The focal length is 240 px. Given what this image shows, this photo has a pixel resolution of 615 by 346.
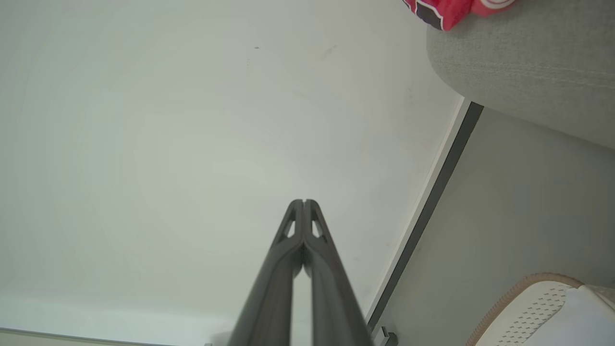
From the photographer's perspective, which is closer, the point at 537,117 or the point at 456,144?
the point at 537,117

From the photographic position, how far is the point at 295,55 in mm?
530

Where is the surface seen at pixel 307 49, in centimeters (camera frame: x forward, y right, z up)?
(52.6, 0.1, 32.0)

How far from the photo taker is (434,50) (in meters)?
0.316

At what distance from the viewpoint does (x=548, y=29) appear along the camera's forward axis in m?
0.158

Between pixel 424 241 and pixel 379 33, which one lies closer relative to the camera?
pixel 379 33

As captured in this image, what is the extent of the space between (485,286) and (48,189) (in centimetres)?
121.5

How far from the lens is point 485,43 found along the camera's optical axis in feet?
0.722

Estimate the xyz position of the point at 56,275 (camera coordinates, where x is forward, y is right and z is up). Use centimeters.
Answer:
(81.9, -92.7, -31.1)

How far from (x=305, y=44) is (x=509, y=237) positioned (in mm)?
628

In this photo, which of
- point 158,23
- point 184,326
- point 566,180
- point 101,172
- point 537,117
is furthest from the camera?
point 184,326

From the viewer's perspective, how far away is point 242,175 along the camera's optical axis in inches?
26.52

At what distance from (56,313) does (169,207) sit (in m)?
0.827

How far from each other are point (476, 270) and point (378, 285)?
0.430 m

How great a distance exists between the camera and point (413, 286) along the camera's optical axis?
0.839m

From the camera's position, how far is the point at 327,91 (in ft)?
1.881

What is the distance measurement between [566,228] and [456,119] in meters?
0.345

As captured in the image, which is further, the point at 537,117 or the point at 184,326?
the point at 184,326

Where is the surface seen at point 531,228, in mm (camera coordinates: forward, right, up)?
(467, 463, -76)

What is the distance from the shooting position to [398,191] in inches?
28.73

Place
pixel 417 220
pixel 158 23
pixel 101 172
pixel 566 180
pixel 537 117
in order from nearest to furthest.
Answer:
pixel 537 117 → pixel 566 180 → pixel 158 23 → pixel 101 172 → pixel 417 220

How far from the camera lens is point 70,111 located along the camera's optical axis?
0.550 meters

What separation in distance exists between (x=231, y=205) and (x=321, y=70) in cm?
45.4
